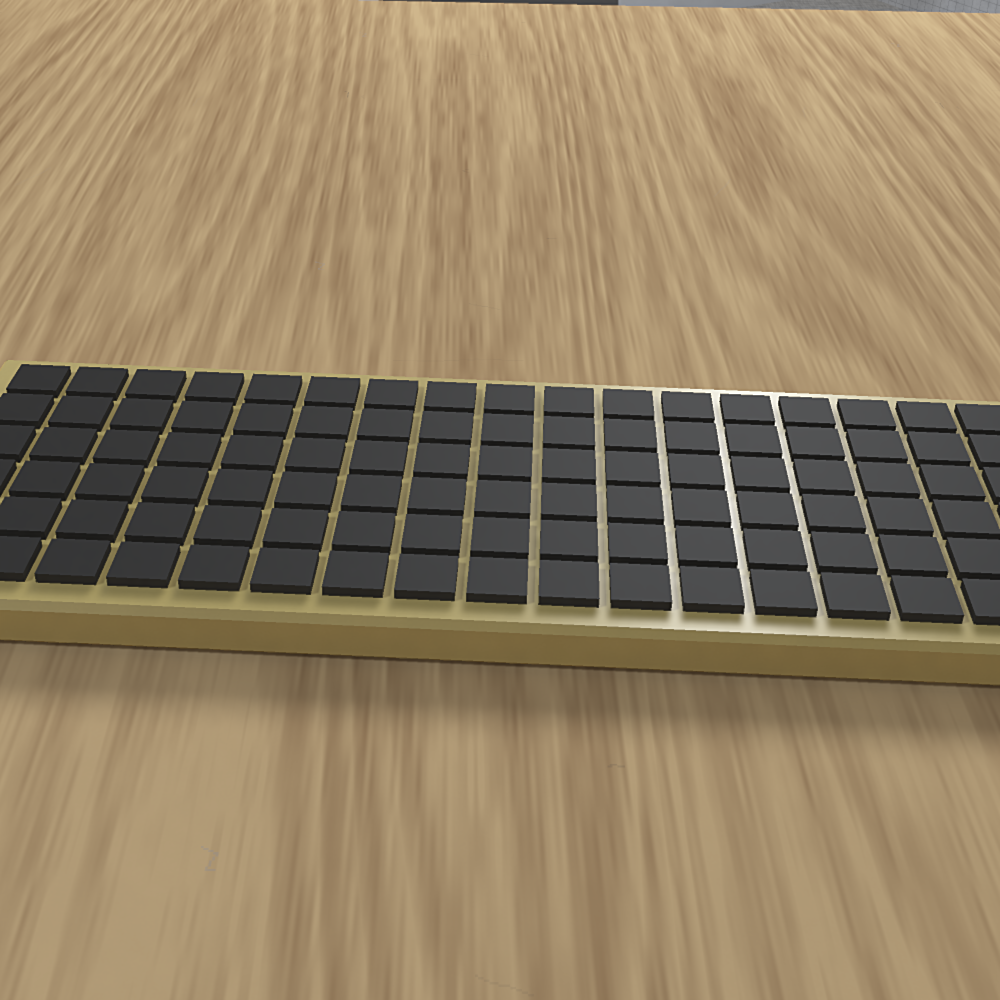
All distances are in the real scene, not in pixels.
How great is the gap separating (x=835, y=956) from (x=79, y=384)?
291 mm

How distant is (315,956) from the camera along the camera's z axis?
306mm

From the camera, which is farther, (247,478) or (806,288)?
(806,288)

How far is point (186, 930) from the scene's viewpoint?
31.1cm

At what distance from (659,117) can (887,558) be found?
398 millimetres

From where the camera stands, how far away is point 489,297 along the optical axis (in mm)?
564

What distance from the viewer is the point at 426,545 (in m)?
0.399

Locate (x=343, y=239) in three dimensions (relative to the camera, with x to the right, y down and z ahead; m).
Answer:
(-0.065, -0.108, 0.605)

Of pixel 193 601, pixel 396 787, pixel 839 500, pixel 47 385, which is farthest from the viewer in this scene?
pixel 47 385

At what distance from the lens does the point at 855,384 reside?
51.5cm

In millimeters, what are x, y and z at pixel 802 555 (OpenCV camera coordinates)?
(83, 15, 400)

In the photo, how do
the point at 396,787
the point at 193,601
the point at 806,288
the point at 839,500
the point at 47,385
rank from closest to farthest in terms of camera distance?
the point at 396,787, the point at 193,601, the point at 839,500, the point at 47,385, the point at 806,288

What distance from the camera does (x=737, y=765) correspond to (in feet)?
1.169

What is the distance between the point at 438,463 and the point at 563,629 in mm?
80

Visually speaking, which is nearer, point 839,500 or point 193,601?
point 193,601

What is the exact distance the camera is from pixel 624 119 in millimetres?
734

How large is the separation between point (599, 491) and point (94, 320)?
8.67 inches

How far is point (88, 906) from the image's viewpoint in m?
0.315

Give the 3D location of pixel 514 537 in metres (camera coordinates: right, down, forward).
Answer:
(0.004, 0.010, 0.404)

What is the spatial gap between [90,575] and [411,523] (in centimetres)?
8.7

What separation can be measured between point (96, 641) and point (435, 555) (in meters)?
0.092

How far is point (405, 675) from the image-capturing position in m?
0.380
